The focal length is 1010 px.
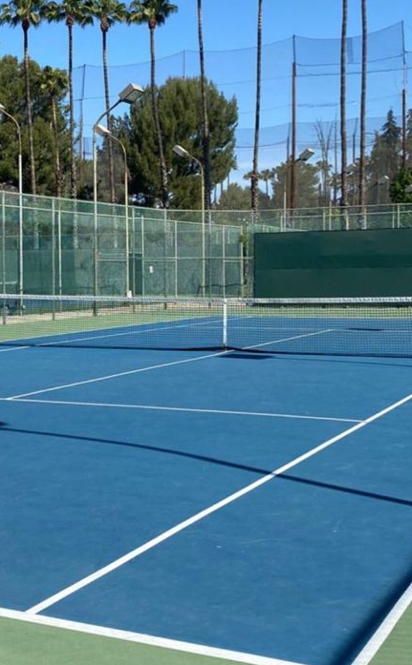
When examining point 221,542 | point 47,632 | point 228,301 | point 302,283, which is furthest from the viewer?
point 302,283

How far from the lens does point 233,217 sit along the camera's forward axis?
63.2 meters

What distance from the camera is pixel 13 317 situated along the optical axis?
28193 millimetres

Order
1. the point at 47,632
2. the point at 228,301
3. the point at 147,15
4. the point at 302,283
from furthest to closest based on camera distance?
the point at 147,15 > the point at 302,283 > the point at 228,301 > the point at 47,632

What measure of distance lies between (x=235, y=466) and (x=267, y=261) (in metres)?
22.1

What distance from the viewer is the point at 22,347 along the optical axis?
20.7 meters

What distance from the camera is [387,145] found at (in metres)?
67.7

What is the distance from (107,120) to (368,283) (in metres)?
25.4

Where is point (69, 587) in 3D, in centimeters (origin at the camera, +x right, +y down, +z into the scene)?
(-74, 138, 537)

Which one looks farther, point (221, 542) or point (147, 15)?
point (147, 15)

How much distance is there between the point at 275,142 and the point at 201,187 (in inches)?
542

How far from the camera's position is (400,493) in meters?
7.56

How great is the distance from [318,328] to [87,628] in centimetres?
2169

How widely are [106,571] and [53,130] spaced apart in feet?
188

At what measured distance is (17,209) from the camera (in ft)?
92.8

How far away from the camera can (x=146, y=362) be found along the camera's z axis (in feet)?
58.7

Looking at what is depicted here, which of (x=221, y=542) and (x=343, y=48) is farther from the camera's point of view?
(x=343, y=48)

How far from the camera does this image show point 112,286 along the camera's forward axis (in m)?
32.9

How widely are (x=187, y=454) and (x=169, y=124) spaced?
2175 inches

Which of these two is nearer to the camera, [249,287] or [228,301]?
[228,301]

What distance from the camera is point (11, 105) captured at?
6129cm

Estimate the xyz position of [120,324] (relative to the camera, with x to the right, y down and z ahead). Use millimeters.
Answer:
(-2408, -217, 28412)

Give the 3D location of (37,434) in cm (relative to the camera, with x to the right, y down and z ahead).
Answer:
(-171, 104, 1017)
